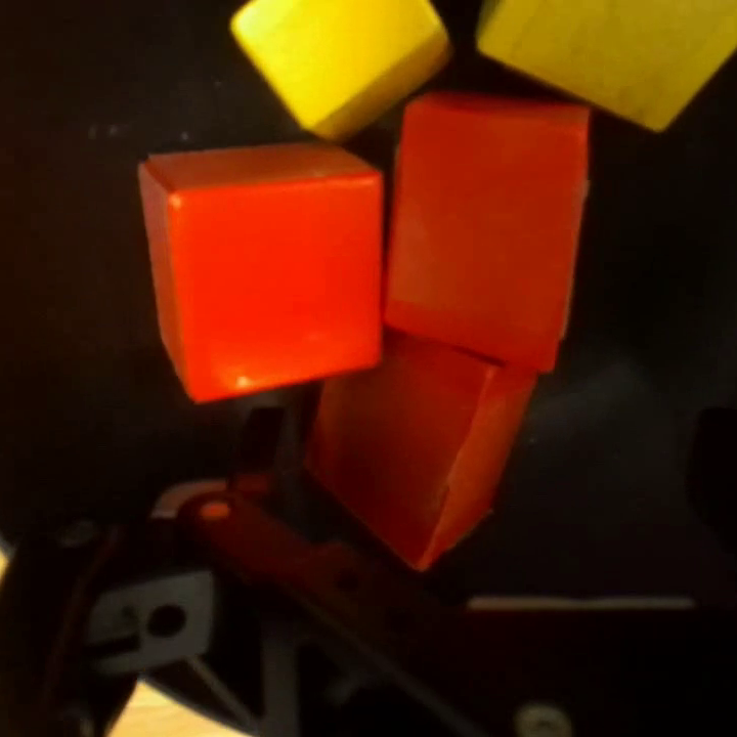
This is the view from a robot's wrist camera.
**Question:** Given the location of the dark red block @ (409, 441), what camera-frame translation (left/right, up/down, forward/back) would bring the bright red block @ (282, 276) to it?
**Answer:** right by 22 millimetres, down by 29 millimetres, forward by 20 millimetres

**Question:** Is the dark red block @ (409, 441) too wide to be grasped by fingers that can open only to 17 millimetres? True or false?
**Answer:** true

